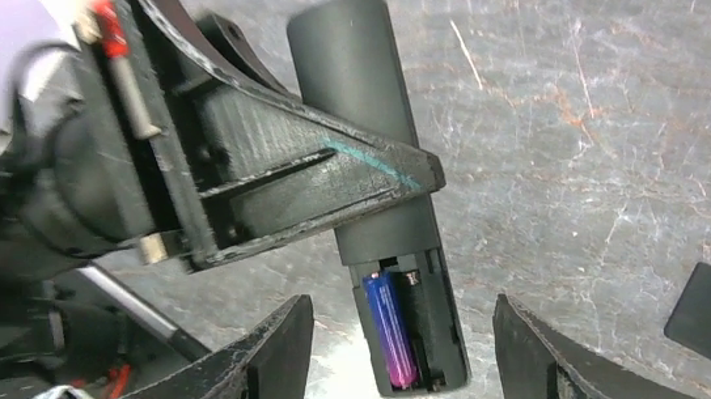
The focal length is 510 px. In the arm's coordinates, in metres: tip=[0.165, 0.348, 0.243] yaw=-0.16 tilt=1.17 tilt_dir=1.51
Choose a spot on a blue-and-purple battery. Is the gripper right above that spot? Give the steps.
Blue-and-purple battery: at (382, 301)
Spot straight below the gripper: (428, 326)
Offset right in the picture ~ -0.015 m
Offset up in the picture ~ 0.009 m
Picture right, in the arm's axes = (cos(yaw), sin(yaw)) = (cos(-0.16), sin(-0.16)) = (0.987, -0.159)
Picture up, in the arm's axes = (-sin(yaw), cos(yaw)) = (0.159, 0.987)
Move = offset right * picture right + offset up * picture up = -0.015 * (0.987, -0.159) + 0.009 * (0.159, 0.987) = (-0.013, 0.011) m
New position = tip + move = (0.165, 0.348) + (-0.013, 0.011) = (0.152, 0.359) m
Distance to move = sqrt((-0.013)**2 + 0.011**2) = 0.017 m
Lined up (within 0.02 m)? 0.017 < 0.02, so yes
